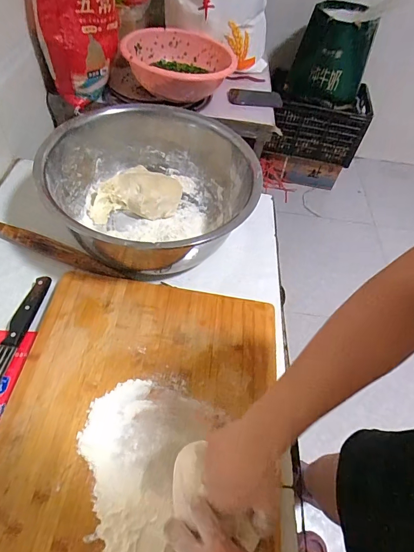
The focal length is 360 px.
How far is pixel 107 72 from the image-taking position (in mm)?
929

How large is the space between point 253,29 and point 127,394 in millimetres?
1057

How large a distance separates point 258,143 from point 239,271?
49.4 cm

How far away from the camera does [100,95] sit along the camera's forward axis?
0.94 m

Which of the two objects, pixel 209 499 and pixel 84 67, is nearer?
pixel 209 499

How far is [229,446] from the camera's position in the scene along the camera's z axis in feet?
1.24

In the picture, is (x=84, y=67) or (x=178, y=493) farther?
(x=84, y=67)

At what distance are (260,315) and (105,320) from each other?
0.26 m

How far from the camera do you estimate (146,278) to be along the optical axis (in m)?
0.66

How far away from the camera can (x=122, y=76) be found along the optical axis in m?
0.98

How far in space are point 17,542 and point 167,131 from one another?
2.435ft

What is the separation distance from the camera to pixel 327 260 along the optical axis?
168.8 cm

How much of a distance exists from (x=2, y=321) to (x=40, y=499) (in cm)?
27.8

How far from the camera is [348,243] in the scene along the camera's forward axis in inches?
71.30

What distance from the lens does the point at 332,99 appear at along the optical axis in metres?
1.73

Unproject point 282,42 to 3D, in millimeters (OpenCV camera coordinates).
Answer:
(325, -1001, 1533)

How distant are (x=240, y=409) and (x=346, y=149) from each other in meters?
1.71

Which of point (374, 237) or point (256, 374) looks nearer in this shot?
point (256, 374)

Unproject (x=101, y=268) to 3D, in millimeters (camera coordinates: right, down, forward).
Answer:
(-191, -14, 651)

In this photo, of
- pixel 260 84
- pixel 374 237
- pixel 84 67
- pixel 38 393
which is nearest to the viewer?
pixel 38 393

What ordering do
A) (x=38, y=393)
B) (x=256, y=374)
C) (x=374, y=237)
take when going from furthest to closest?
(x=374, y=237) > (x=256, y=374) > (x=38, y=393)

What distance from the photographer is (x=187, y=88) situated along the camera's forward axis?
2.960 ft

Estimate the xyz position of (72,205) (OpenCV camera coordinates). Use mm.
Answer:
(-272, -143, 723)
